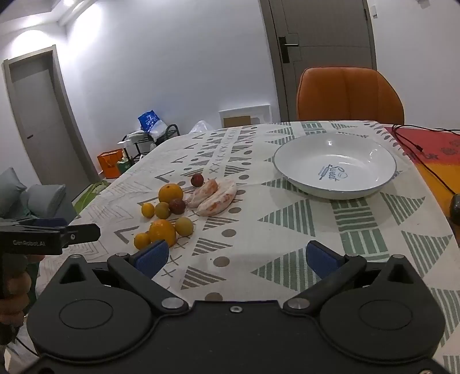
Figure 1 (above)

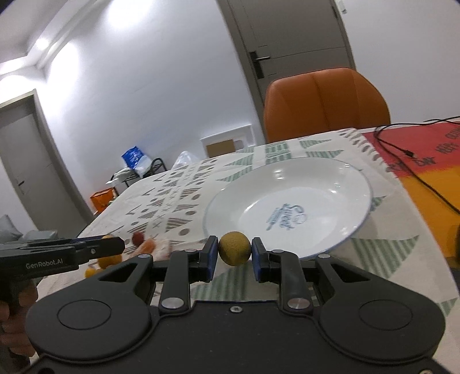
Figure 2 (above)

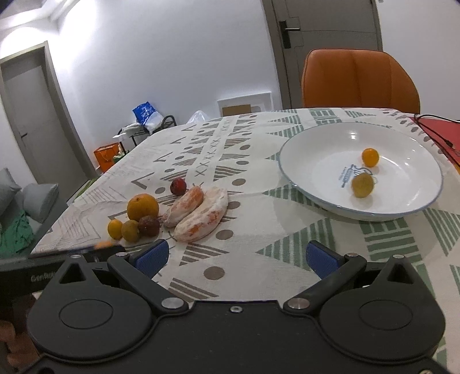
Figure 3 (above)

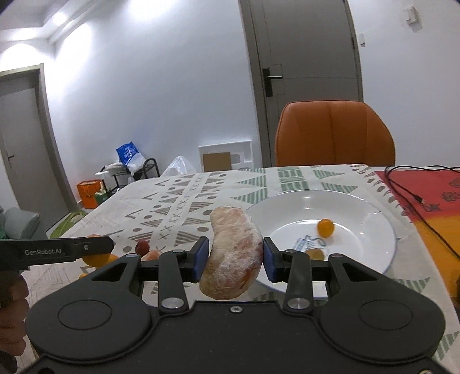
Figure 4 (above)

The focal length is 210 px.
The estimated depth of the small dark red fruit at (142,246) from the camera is twelve inches.
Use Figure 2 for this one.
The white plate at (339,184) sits ten inches from the camera.
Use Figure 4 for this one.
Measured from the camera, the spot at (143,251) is twelve inches away.
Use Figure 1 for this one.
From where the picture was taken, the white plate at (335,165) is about fourteen inches away.
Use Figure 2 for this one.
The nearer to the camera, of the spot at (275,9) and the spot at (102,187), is the spot at (275,9).
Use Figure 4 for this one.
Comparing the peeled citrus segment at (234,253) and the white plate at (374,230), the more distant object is the white plate.
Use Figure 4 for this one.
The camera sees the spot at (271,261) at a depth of four inches.
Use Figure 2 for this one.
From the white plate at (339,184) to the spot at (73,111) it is one hundred eight inches.
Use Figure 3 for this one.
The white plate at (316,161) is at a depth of eleven inches.
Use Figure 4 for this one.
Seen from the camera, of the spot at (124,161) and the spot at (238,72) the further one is the spot at (124,161).
